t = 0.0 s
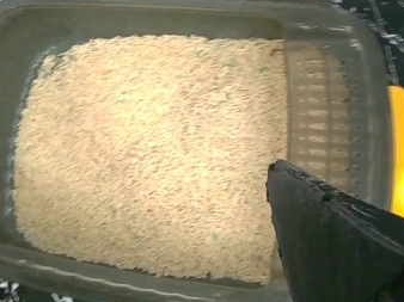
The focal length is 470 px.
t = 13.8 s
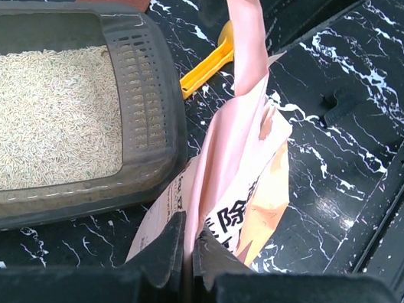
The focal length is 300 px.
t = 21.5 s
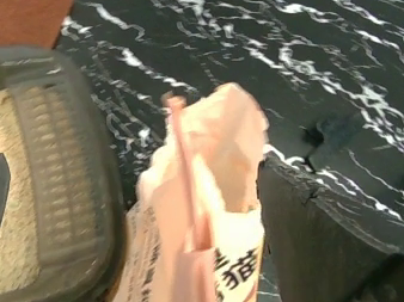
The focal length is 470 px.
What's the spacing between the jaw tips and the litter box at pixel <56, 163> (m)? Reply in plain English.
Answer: Something like 0.264 metres.
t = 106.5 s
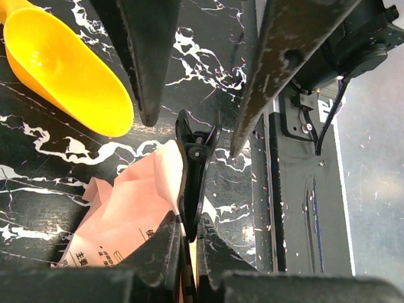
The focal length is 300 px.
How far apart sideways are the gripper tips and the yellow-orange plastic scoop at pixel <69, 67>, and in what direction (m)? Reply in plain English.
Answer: Maybe 0.105 metres to the left.
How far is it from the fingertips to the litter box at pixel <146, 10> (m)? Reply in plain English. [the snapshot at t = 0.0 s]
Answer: 0.277 metres.
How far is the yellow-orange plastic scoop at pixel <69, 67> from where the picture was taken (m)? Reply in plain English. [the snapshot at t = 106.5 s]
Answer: About 0.257 metres.
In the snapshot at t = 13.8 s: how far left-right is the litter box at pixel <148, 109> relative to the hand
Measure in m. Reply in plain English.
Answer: For the litter box at pixel <148, 109>: 0.048 metres to the left.
